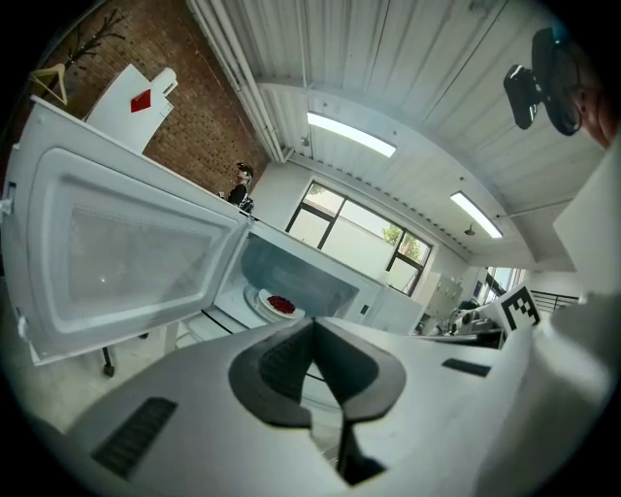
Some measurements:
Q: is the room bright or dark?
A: bright, with daylight and ceiling lights
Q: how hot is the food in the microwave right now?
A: i can't tell its temperature from a photo.
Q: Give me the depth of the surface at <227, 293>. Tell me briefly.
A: Somewhere near 0.33 m.
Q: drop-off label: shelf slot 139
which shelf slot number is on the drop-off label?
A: the label says shelf slot 139.
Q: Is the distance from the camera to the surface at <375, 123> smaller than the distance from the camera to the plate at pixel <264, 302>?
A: No
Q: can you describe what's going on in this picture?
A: a gripper with dark fingers is in front of an open white microwave that has a plate with something red on it inside. behind it is a bright room with a brick wall, windows and long ceiling lights. the view is a tilted fisheye shot, and part of a person shows at the upper right.
